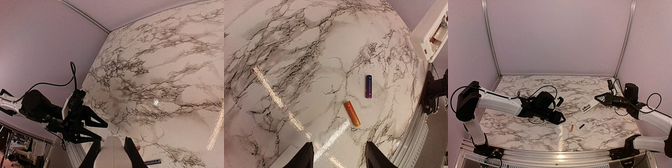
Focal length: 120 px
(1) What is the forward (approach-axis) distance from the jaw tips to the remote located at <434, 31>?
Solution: 29 millimetres.
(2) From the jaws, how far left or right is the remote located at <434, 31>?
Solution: Right 90 millimetres.
